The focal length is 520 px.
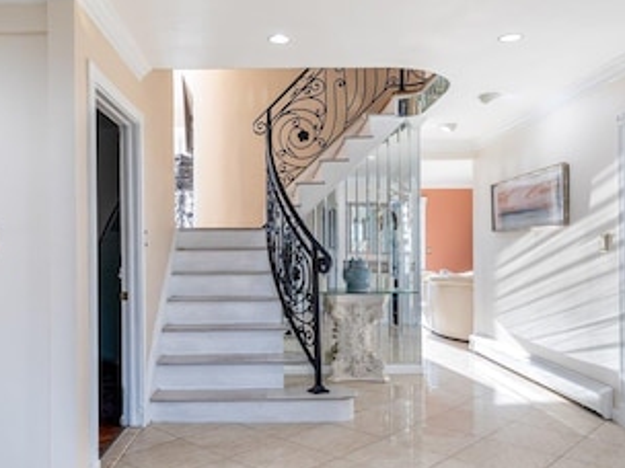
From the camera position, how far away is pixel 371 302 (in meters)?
4.90

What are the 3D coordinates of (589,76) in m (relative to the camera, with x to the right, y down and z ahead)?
(2.09, -1.19, 4.17)

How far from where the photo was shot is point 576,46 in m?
3.60

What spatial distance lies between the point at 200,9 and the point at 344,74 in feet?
12.5

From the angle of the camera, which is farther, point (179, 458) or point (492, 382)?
point (492, 382)

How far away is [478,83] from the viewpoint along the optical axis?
4.32m

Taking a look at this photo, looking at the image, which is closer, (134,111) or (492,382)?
(134,111)

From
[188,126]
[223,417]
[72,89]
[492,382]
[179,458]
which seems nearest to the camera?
[72,89]

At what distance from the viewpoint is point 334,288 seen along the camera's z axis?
5.31 m

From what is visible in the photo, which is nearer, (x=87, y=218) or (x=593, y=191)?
(x=87, y=218)

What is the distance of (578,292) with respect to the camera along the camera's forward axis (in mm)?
4395

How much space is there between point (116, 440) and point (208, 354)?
1034 millimetres

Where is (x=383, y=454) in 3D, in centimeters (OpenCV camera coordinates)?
(42, 137, 318)

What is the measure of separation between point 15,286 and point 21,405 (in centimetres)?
60

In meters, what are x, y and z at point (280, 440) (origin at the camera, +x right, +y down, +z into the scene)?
(-0.23, 1.39, 3.41)

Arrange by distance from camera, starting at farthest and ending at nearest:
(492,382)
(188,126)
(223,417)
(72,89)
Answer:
(188,126), (492,382), (223,417), (72,89)

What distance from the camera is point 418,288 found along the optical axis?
551 cm

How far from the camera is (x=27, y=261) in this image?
2.51 metres

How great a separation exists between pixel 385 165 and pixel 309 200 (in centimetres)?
91

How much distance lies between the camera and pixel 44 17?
2.56 metres

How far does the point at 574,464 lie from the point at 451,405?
1221mm

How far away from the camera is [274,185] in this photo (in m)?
5.05

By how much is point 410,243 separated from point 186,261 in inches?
91.0
